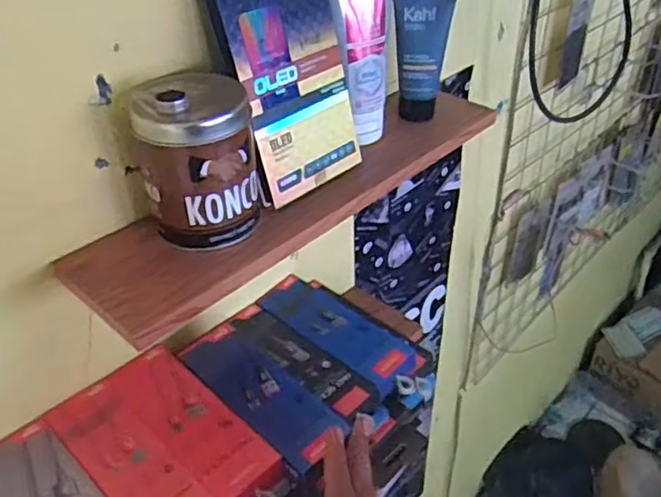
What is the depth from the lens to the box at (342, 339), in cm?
57.8
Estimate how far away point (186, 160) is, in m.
0.386
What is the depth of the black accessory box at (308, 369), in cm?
54.7
